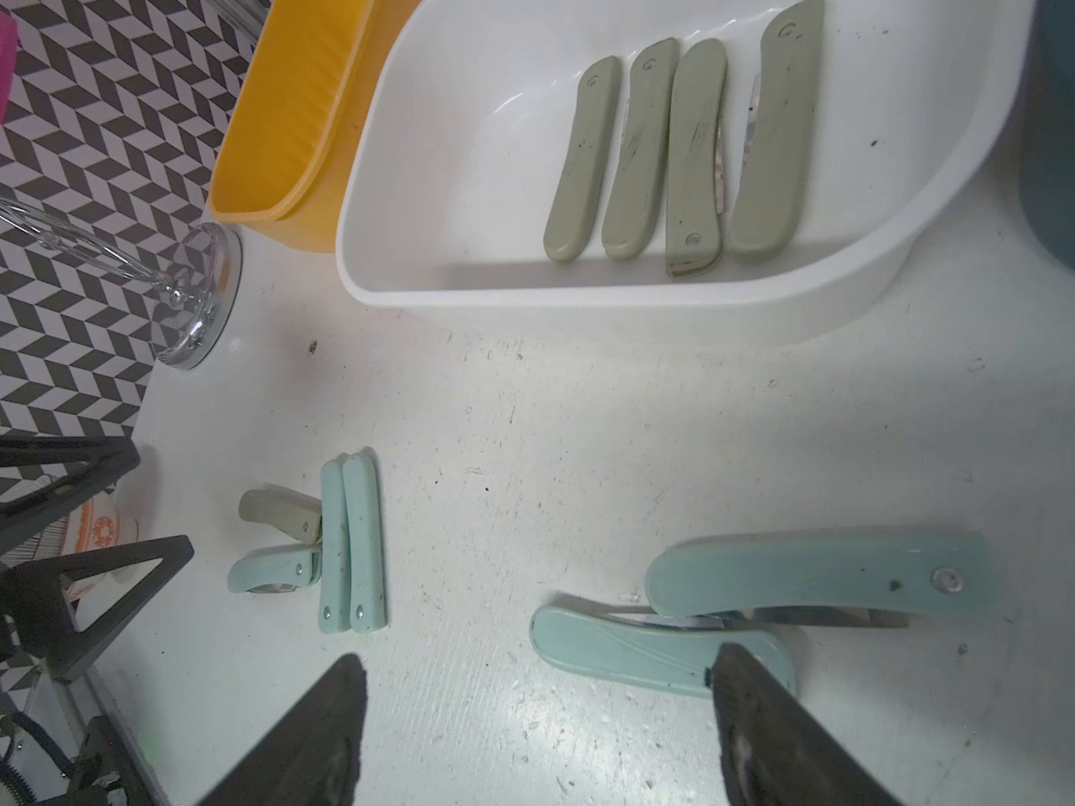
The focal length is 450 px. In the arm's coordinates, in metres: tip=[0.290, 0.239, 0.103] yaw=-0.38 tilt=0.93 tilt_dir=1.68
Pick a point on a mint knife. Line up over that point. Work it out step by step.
Mint knife: at (636, 649)
Going straight down, the gripper lands at: (644, 636)
Error right in the image ≈ -0.004 m
Error up in the image ≈ -0.005 m
Image right, in the arm's axes = (cos(yaw), sin(yaw)) = (cos(-0.38), sin(-0.38)) = (0.929, -0.371)
Image up, in the arm's axes = (-sin(yaw), cos(yaw)) = (0.371, 0.929)
Move = error right * image right + error up * image up = -0.004 * (0.929, -0.371) + (-0.005) * (0.371, 0.929) = (-0.006, -0.003) m
Target = tip + move = (0.290, 0.239) + (-0.006, -0.003) = (0.284, 0.236) m
Distance to move = sqrt((-0.006)^2 + (-0.003)^2) = 0.007 m
Lined up before moving (within 0.02 m)? 0.007 < 0.02, so yes
